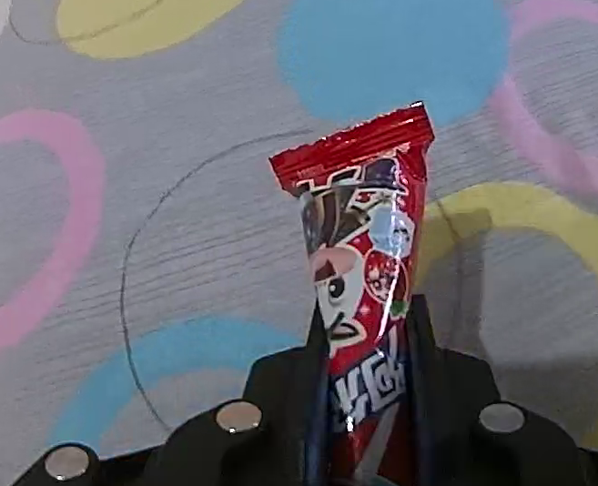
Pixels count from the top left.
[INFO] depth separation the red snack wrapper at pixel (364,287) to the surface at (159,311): 6.6 cm
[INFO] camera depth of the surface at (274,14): 22.8 cm
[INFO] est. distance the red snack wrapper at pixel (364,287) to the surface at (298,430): 3.1 cm
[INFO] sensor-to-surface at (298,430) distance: 8.1 cm
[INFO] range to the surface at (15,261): 18.0 cm
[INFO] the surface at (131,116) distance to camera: 20.6 cm
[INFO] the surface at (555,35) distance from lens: 20.9 cm
